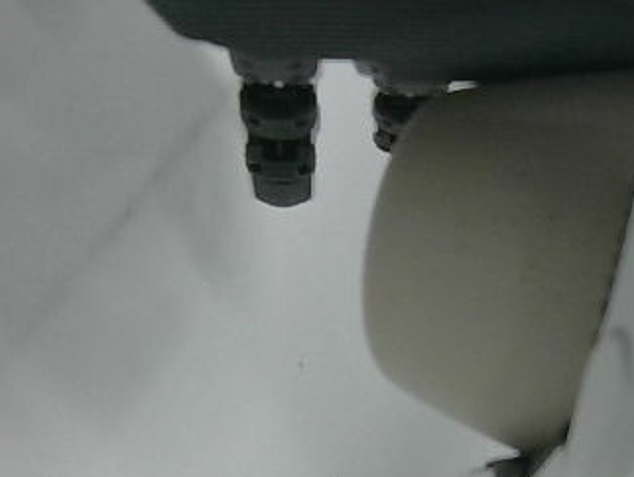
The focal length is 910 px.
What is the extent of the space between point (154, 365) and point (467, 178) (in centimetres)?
19.7

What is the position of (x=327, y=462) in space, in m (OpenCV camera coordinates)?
(0.005, 0.099, 0.399)

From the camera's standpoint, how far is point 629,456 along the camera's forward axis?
0.088 metres

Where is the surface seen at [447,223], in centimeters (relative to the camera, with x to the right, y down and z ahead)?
(1.7, -0.2, 11.9)

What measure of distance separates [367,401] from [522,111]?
0.312 m

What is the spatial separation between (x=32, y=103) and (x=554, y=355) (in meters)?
0.173

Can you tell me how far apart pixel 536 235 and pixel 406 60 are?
0.028 meters

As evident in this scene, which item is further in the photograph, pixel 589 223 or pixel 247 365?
pixel 247 365

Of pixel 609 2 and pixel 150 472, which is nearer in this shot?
pixel 609 2

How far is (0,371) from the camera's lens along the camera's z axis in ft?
0.819

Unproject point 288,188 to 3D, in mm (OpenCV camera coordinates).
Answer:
(-6, -11, 204)

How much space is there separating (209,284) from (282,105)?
13.4cm

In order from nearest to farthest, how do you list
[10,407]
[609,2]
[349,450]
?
[609,2], [10,407], [349,450]

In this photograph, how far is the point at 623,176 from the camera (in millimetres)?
108

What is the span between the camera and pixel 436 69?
4.76 inches

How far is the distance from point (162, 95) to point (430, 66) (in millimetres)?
172

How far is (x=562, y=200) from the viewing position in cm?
11.2

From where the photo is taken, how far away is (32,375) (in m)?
0.258

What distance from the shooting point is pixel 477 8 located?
0.104 meters

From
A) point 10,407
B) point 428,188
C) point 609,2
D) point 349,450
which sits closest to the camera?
point 609,2

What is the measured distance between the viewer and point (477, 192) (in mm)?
118

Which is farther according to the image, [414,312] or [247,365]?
[247,365]

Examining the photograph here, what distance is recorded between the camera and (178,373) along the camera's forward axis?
306 millimetres
